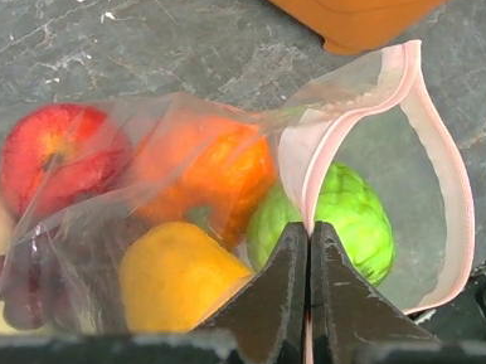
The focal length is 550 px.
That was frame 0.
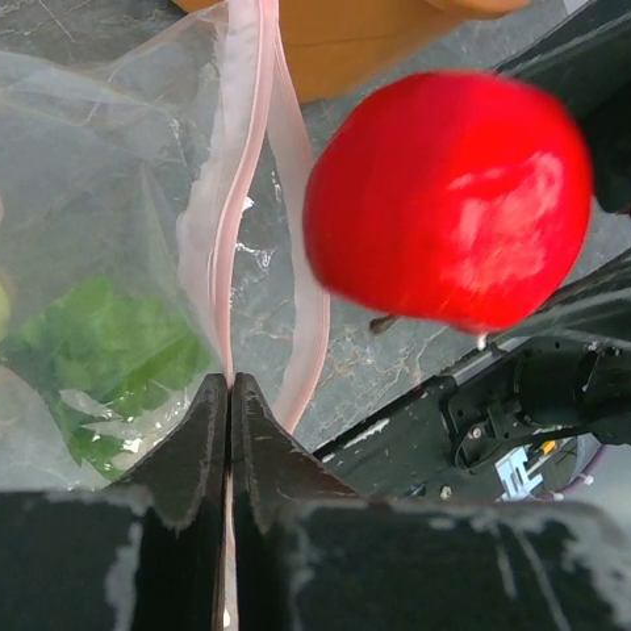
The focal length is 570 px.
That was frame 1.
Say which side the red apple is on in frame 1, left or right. Right.
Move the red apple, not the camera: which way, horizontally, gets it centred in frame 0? Right.
